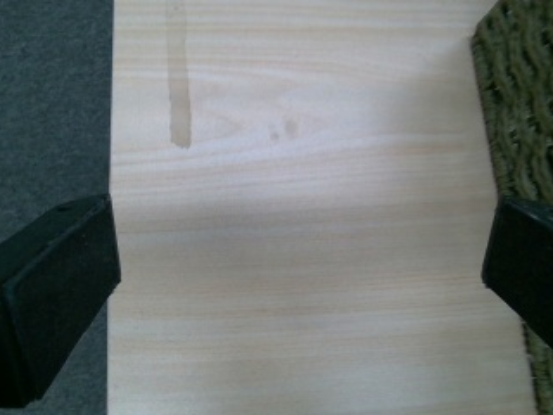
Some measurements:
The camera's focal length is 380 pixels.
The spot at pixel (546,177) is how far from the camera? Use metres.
0.156 metres.
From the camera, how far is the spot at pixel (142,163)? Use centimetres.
Estimated at 17.3 centimetres.
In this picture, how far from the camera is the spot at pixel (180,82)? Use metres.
I'd estimate 0.182 metres.
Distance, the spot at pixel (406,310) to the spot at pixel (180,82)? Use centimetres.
I'd say 15.1 centimetres.
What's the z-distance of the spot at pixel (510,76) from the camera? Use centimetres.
Approximately 17.4 centimetres.
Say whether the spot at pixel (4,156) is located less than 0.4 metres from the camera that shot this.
No.
